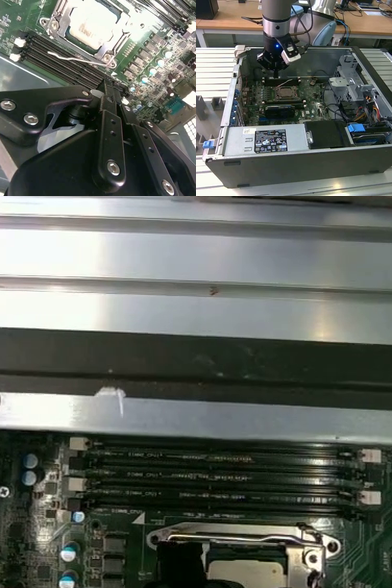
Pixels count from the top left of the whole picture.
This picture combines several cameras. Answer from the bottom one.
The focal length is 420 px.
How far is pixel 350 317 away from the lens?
267mm

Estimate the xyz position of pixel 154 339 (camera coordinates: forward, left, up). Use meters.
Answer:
(0.075, 0.008, 0.010)

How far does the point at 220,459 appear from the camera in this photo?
223mm

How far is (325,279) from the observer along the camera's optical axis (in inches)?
10.53

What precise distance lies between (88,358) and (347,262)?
0.238m

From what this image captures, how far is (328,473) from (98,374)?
18.2 centimetres

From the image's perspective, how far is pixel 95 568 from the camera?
0.691 ft

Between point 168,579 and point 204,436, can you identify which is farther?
point 168,579

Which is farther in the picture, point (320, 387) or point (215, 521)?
point (215, 521)

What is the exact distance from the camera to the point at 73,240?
254 millimetres

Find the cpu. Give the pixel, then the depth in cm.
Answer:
(245, 567), 21.1 cm

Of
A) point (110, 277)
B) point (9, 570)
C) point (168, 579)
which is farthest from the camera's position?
point (110, 277)

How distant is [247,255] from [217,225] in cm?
2.7

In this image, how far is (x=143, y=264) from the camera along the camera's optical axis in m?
0.258

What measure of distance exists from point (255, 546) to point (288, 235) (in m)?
0.188

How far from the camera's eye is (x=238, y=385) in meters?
0.077

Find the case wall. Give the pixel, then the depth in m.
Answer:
(156, 356), 0.075 m

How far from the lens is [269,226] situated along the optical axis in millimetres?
267

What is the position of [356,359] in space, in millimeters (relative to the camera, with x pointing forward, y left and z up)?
(78, -29, 6)
